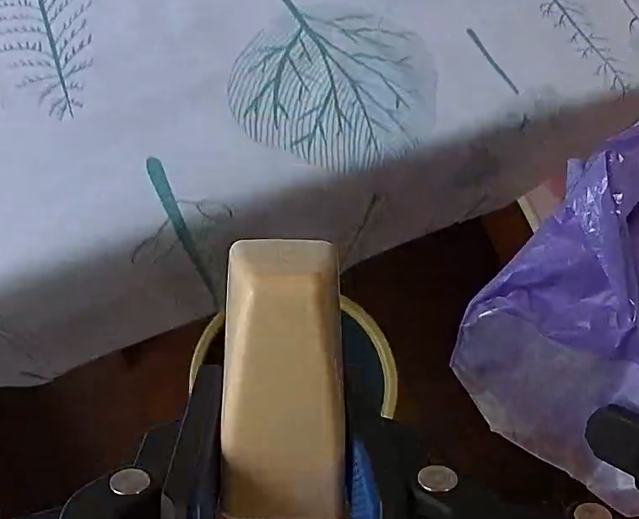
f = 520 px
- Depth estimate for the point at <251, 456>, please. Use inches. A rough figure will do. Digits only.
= 4
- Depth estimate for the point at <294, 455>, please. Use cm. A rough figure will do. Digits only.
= 9
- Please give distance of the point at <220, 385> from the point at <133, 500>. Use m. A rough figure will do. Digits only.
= 0.03
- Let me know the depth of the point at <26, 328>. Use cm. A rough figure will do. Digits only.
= 19
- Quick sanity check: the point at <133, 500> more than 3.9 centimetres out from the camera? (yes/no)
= Yes
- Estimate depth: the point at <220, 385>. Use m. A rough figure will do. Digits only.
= 0.10
